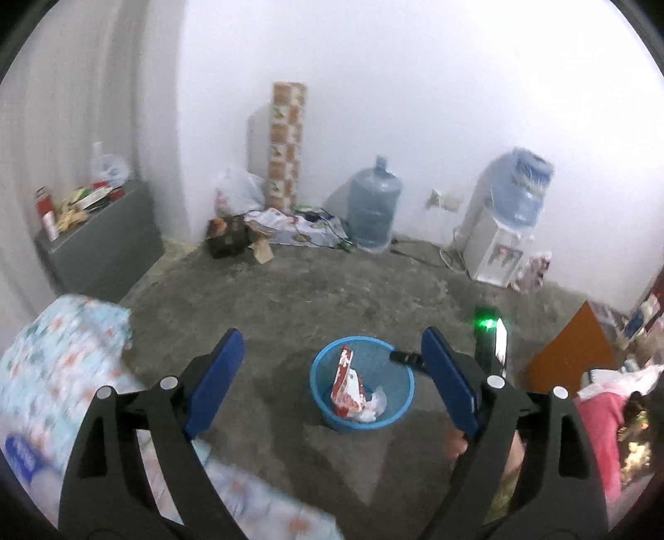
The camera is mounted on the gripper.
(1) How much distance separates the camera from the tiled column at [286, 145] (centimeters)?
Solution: around 114.3 cm
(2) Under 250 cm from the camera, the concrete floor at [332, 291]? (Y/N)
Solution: Y
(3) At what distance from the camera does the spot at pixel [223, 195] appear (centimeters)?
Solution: around 122.2 cm
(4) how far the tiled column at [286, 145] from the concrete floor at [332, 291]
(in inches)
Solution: around 28.9 in
